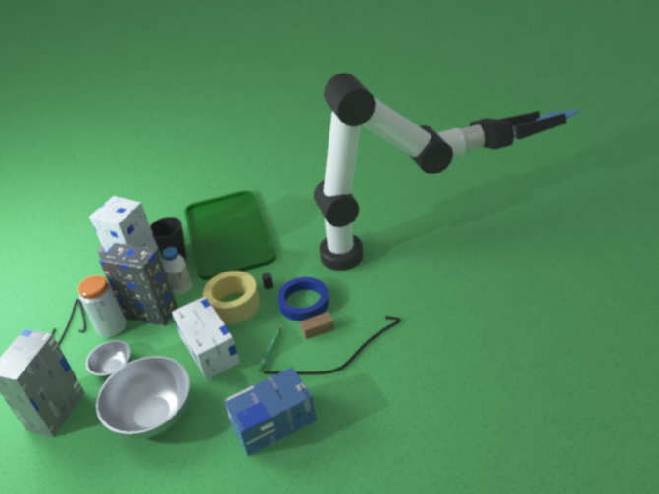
ok so the box near <271, 410> and the cup near <172, 240>, which one is further away from the camera in this shot
A: the box B: the cup
B
Less than 3 meters between the lens and pixel <205, 270>?
A: Yes B: No
A
Find which of pixel <201, 362> and pixel <361, 241> lies farther from the camera.
A: pixel <201, 362> B: pixel <361, 241>
B
